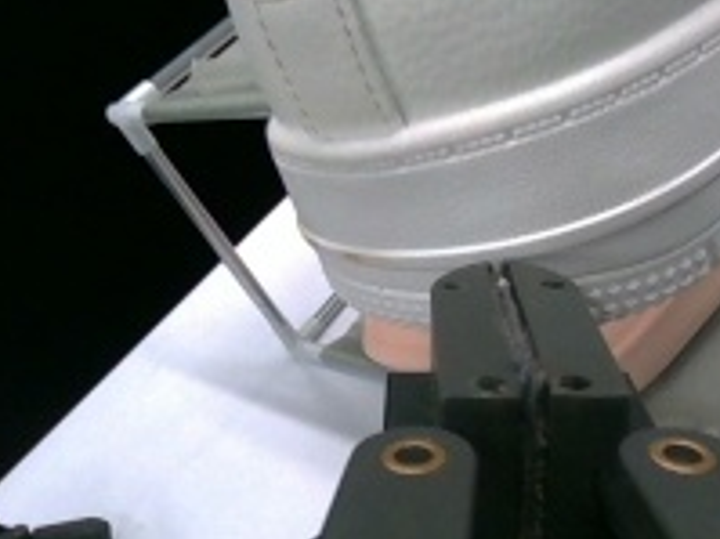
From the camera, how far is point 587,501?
7.7cm

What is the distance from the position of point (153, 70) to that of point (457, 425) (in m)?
1.247

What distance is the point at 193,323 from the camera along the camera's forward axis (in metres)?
0.609

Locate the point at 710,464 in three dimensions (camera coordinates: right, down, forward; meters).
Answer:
(0.031, 0.017, 0.067)

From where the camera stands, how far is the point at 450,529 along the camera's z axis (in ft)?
0.200

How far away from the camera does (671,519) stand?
60 mm

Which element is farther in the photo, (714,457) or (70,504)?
(70,504)

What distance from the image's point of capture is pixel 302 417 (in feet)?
1.526

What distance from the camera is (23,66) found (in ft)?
3.727

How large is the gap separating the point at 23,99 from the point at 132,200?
20.7cm

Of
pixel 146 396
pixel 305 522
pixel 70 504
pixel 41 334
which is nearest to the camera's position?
pixel 305 522

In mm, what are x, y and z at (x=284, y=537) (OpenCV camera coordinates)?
(-38, 136, 403)

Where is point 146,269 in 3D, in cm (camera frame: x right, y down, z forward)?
(-33.4, 0.1, 128.1)

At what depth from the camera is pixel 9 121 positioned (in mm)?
1134

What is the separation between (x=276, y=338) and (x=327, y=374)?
7.0 centimetres

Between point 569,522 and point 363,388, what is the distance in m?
0.380

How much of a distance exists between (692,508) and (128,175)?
1.250 meters

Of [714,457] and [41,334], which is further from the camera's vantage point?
[41,334]

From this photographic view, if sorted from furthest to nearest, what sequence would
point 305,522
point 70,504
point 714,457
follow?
point 70,504 → point 305,522 → point 714,457

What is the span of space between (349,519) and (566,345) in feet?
0.114

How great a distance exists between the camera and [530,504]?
0.081 meters

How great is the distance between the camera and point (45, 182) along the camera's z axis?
1.174 meters
